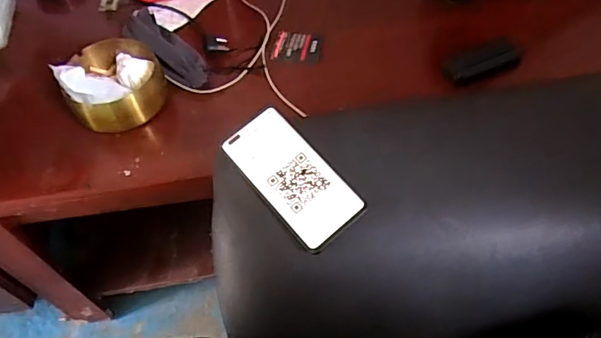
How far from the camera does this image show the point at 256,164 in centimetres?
51.3

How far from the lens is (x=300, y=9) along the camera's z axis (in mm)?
794

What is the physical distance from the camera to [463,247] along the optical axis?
48.8 centimetres

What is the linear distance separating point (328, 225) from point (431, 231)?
10.9 centimetres

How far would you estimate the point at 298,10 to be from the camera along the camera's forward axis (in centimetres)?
79.3

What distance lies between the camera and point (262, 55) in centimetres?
74.1

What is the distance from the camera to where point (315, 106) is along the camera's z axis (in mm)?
683

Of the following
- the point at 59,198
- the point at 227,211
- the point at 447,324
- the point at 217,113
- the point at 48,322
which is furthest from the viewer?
the point at 48,322

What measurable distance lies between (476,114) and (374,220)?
159 millimetres

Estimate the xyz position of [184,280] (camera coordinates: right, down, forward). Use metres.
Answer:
(-0.223, 0.213, 0.908)

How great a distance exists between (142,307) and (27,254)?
0.325 meters

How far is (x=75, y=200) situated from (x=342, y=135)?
36.4 cm

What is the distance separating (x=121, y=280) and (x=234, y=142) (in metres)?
0.565

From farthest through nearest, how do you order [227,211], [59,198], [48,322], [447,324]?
[48,322]
[59,198]
[227,211]
[447,324]

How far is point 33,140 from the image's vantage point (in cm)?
67.7

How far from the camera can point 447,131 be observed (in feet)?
1.675

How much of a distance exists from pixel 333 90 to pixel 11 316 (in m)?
0.845

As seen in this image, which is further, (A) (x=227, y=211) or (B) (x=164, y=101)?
(B) (x=164, y=101)

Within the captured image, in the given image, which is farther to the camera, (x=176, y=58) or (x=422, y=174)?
(x=176, y=58)

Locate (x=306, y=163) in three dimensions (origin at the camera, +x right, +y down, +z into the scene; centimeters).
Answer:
(0.6, -0.6, 51.3)

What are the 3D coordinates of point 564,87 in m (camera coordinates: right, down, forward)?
(0.271, -0.084, 0.487)

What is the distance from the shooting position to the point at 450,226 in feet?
1.625

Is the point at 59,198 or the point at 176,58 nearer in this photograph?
the point at 59,198
